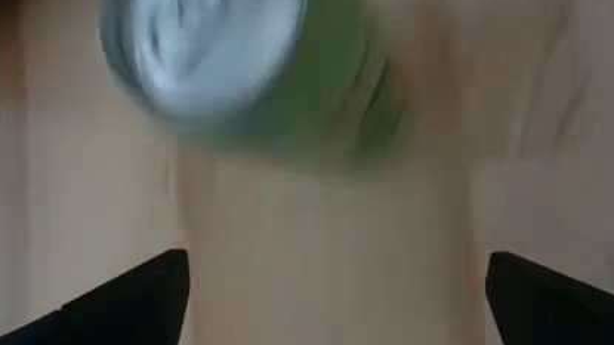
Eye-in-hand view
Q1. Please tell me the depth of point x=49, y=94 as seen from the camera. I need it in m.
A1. 0.287m

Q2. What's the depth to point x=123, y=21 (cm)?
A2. 11.5cm

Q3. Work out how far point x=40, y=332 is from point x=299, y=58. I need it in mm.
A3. 70mm

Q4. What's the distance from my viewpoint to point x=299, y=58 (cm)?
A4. 10.4cm

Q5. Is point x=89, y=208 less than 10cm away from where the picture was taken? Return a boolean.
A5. false

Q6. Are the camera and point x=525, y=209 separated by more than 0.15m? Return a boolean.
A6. true

